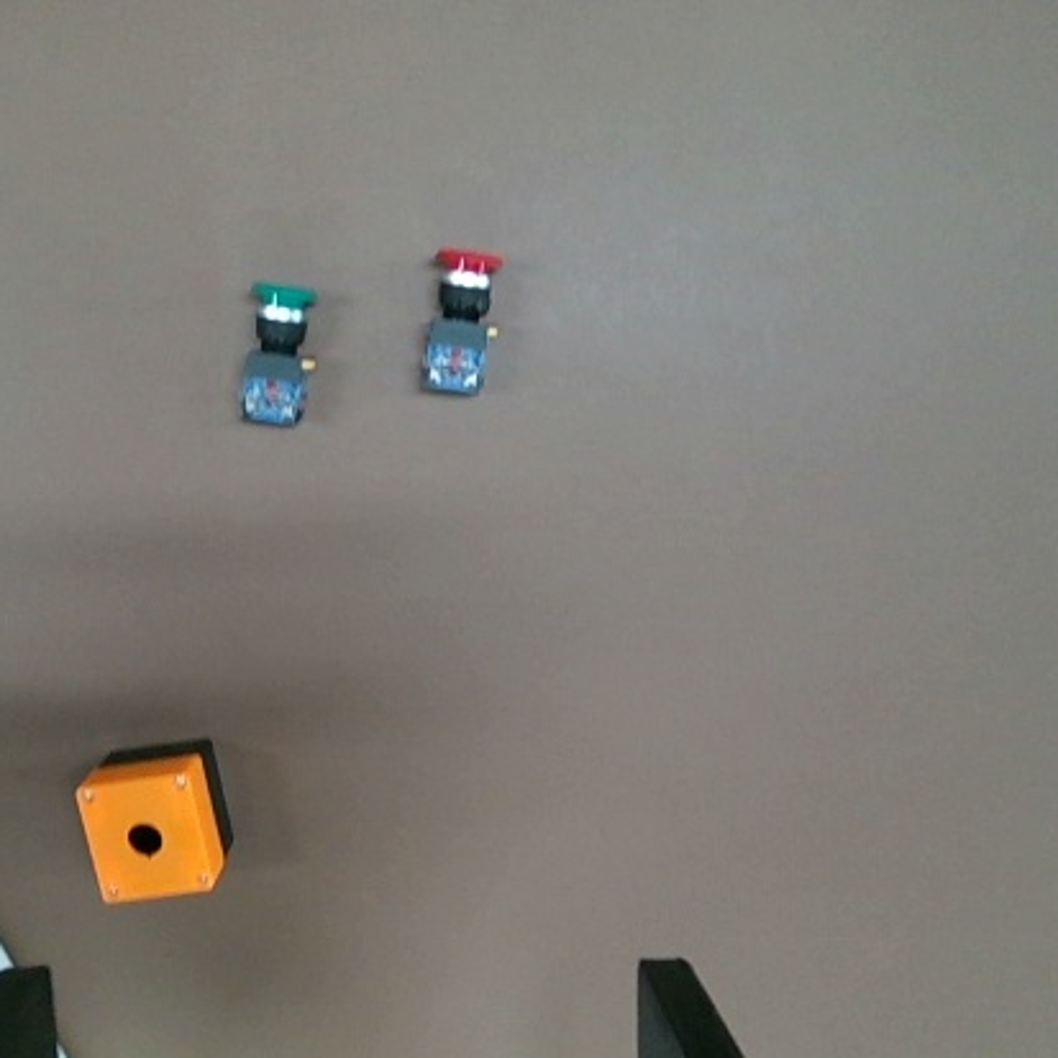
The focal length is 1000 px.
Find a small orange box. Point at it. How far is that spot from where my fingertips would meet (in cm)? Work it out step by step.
Where the fingertips would meet: at (347, 979), depth ≈ 16.4 cm
Small orange box: at (154, 800), depth ≈ 60.3 cm
Forward = object depth - fingertip depth = 60.3 - 16.4 = 43.9 cm
Right of the fingertips ≈ -14.6 cm
Down from the fingertips ≈ 5.1 cm
Distance = √(forward² + right² + down²) = √(43.9² + (-14.6)² + 5.1²) = 46.5 cm
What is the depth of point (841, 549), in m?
0.612
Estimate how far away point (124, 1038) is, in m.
0.717
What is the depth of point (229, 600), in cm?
63.5
